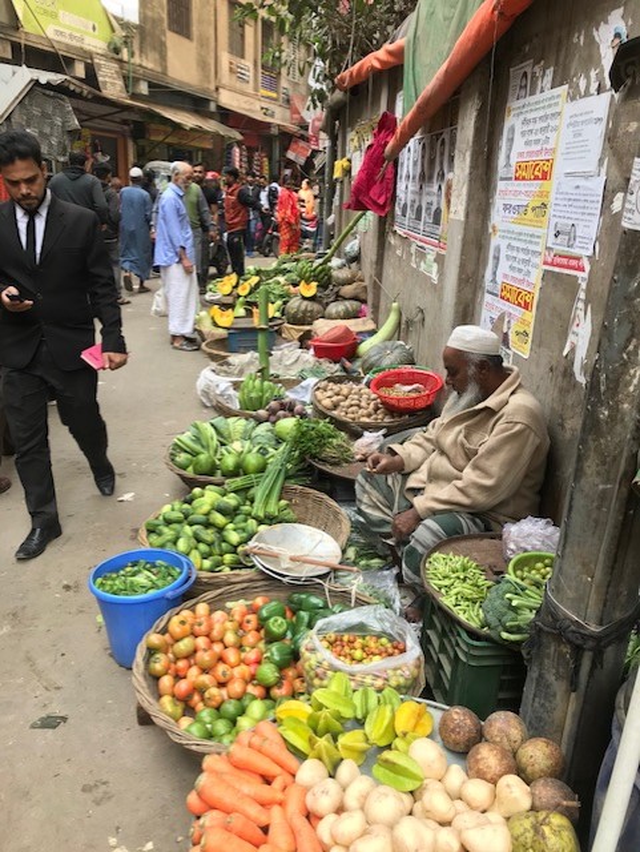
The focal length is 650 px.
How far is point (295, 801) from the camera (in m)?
1.87
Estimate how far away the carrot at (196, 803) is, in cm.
197.0
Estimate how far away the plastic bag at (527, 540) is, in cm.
287.3
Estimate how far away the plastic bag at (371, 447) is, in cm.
462.5
